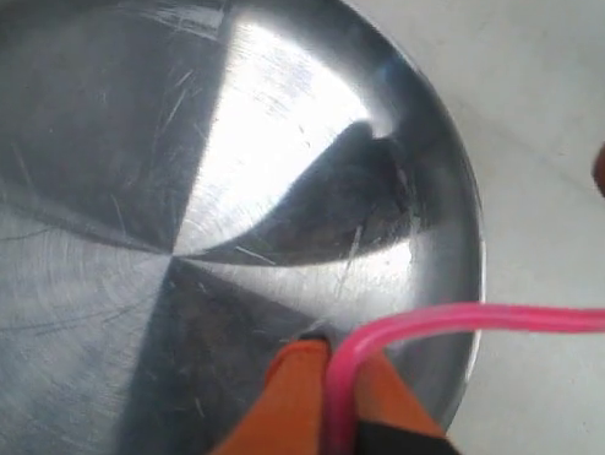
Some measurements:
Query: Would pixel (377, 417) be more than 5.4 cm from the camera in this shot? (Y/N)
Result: Y
